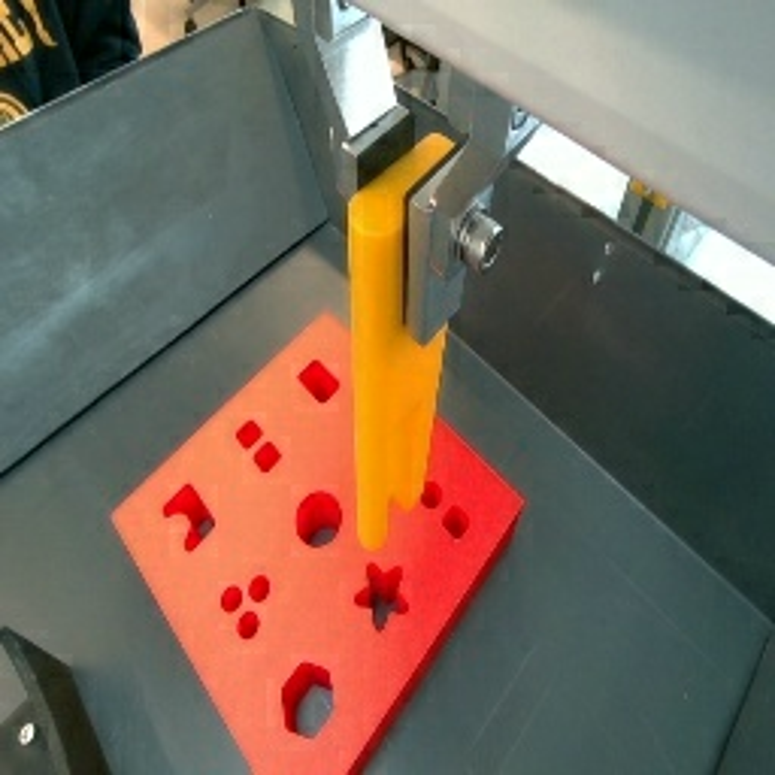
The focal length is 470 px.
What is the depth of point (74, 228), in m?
0.453
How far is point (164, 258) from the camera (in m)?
0.498
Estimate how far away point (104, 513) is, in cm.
41.8
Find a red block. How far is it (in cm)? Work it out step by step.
Pixel: (246, 543)
Endpoints: (191, 439), (422, 670)
Apparent size = sqrt((422 - 191)^2 + (670 - 439)^2) = 327 px
Physical size ≈ 22.8 cm
Depth = focal length * physical size / apparent size = 470 * 22.8 / 327 = 32.8 cm
